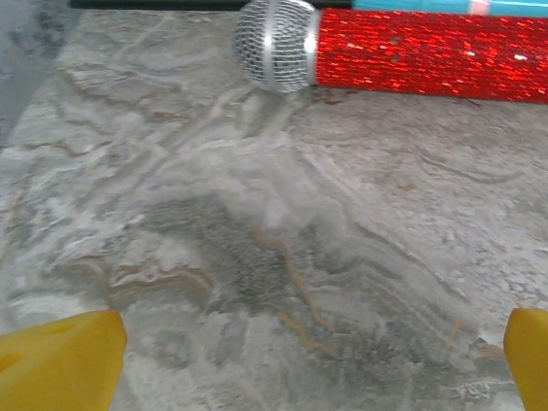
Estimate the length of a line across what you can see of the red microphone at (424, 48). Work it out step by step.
Actual span ≈ 3.8 cm
Edge pixels: (422, 93), (426, 13)
Span in the image = √((426 - 422)² + (93 - 13)²) = 80 px
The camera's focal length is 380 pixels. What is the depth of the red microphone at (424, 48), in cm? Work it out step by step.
Depth = focal length × actual span / span in the image = 380 × 3.8 / 80 = 18.1 cm
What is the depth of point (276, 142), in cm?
21.0
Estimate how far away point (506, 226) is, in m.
0.172
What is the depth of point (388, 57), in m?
0.182
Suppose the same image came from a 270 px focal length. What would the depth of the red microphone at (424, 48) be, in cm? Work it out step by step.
Depth = focal length × actual span / span in the image = 270 × 3.8 / 80 = 12.8 cm
